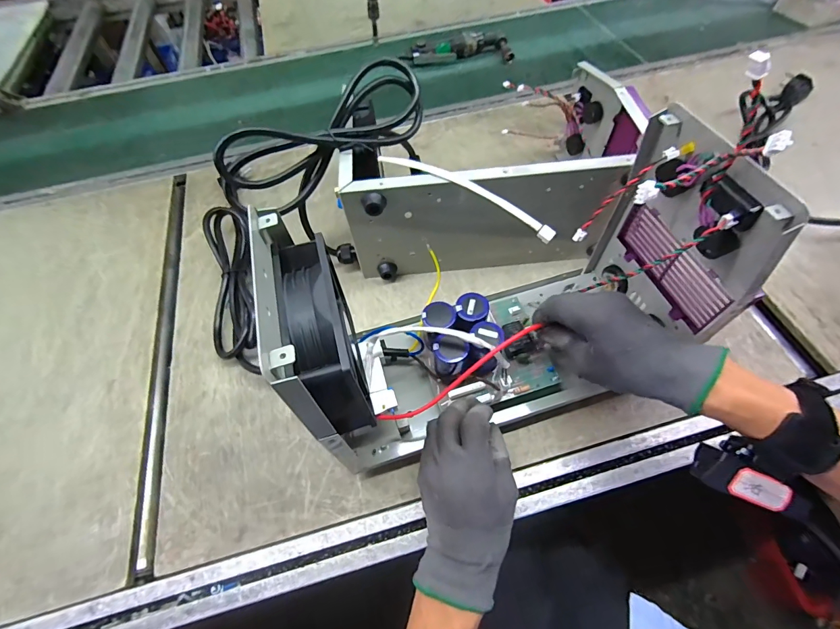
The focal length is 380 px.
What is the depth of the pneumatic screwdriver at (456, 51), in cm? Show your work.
Edges: (399, 57), (514, 54)
Actual size across the line of sight ≈ 24.4 cm
Size in the image = √((514 - 399)² + (57 - 54)²) = 115 px
Distance = focal length · actual size / size in the image = 380 · 24.4 / 115 = 80.6 cm
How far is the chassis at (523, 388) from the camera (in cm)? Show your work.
Edges: (259, 371), (797, 195)
Actual size across the line of sight ≈ 51.4 cm
Size in the image = √((797 - 259)² + (371 - 195)²) = 566 px
Distance = focal length · actual size / size in the image = 380 · 51.4 / 566 = 34.5 cm
